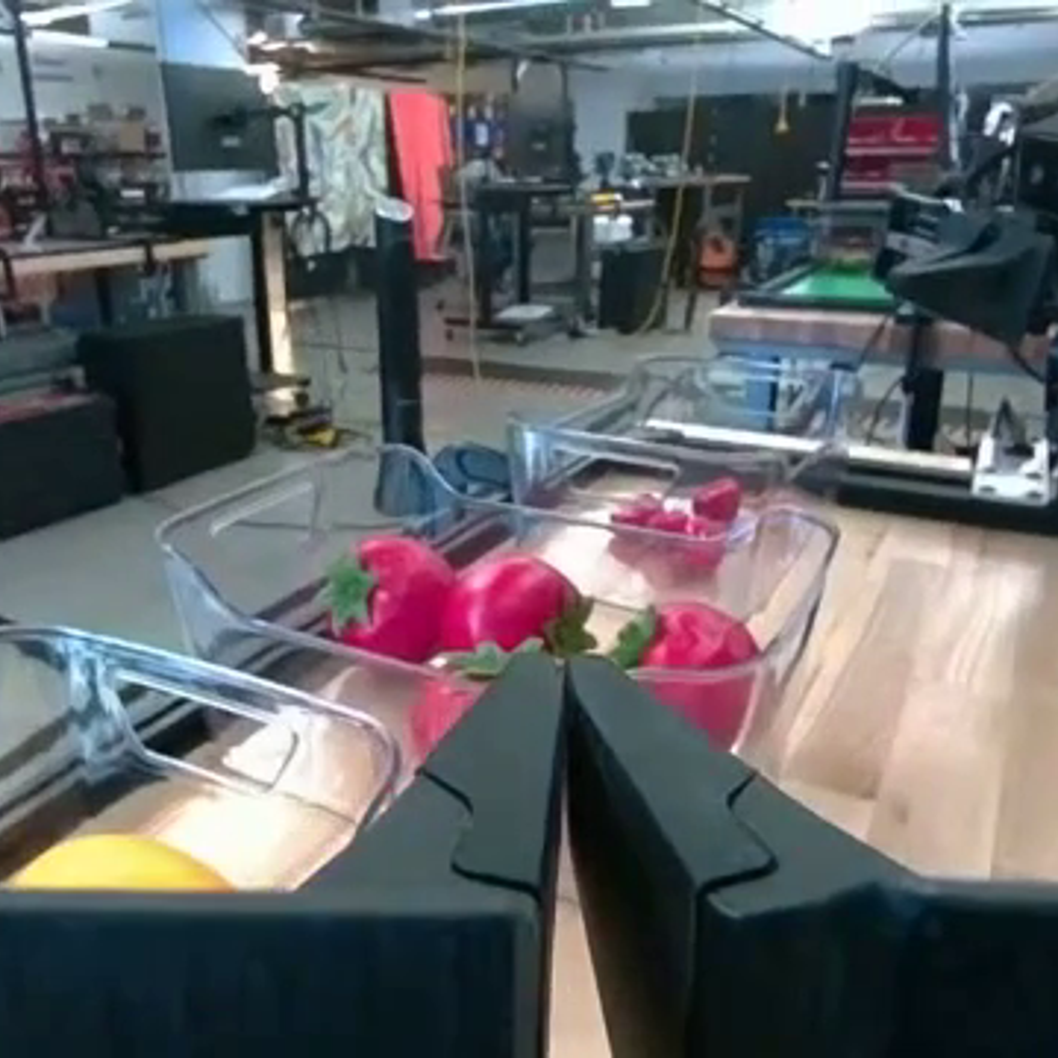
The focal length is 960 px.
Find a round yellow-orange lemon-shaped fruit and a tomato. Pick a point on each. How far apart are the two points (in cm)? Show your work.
Round yellow-orange lemon-shaped fruit: at (104, 862), depth: about 28.3 cm
Tomato: at (392, 583), depth: about 46.1 cm
Gap in the image plane: about 10.3 cm
Depth gap = 46.1 - 28.3 = 17.8 cm
Straight-line distance = sqrt(gap in the image plane^2 + depth gap^2) = sqrt(10.3^2 + 17.8^2) = 20.6 cm
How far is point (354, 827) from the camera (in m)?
0.38
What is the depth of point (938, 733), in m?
0.43
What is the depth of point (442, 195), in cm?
426.0
